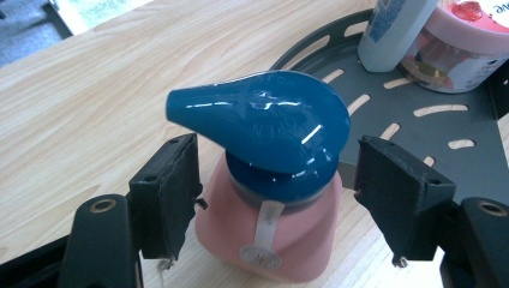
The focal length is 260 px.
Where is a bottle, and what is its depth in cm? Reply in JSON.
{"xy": [400, 16], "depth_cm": 21.4}
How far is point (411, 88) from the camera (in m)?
0.26
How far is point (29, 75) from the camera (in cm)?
27.4
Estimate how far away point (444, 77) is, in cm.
24.2
